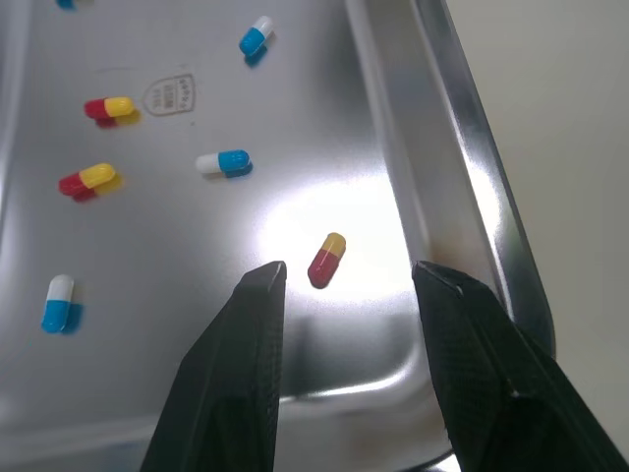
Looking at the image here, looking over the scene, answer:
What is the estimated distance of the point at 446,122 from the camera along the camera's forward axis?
0.405ft

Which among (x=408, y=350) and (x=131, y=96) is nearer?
(x=408, y=350)

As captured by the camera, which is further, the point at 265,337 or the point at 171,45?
the point at 171,45

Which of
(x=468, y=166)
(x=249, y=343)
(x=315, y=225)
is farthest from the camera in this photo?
(x=315, y=225)

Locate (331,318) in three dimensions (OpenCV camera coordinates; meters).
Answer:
(0.005, 0.026, 0.127)

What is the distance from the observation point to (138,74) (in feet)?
0.554

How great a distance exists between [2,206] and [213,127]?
9.0 centimetres

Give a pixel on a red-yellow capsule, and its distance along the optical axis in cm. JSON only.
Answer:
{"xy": [326, 258], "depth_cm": 12.8}

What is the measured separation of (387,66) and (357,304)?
0.094 metres

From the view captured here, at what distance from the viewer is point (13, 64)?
0.577ft

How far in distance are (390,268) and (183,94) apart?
0.369 ft

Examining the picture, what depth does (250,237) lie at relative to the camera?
0.454ft

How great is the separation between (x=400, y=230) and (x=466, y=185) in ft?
0.090

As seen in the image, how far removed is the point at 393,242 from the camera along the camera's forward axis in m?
0.133

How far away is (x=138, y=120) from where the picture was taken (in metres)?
0.161

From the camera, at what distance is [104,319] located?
0.441 ft

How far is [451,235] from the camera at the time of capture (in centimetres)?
12.4

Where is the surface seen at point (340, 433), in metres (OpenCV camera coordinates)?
(0.006, 0.053, 0.106)
